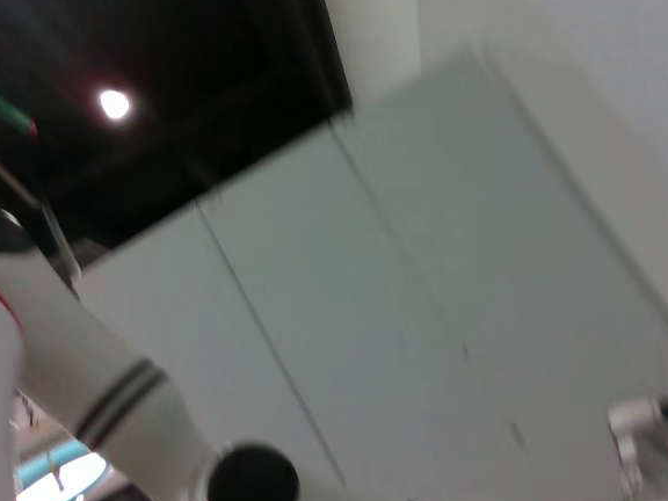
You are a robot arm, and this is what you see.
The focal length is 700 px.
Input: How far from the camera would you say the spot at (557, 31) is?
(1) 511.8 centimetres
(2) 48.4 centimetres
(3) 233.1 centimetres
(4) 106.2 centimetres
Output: (4)
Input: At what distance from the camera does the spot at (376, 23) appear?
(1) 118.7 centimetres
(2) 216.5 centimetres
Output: (2)
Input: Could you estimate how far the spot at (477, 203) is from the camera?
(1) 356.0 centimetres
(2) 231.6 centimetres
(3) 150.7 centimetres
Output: (3)
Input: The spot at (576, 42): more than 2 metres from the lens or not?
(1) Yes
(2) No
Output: (2)
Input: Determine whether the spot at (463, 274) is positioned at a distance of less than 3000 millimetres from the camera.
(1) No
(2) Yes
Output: (2)
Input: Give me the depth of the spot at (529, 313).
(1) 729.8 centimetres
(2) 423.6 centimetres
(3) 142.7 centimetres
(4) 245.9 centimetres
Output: (3)
